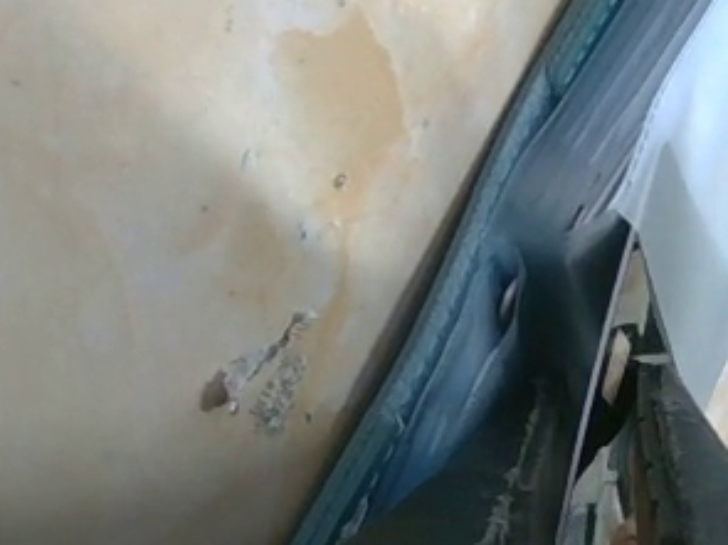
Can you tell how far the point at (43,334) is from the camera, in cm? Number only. 7.8
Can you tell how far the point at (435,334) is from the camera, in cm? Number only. 11.3
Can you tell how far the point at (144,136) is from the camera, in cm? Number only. 7.9
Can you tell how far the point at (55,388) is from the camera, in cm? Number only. 8.0
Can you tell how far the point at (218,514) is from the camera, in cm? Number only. 10.1
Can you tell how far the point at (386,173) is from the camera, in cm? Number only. 10.5
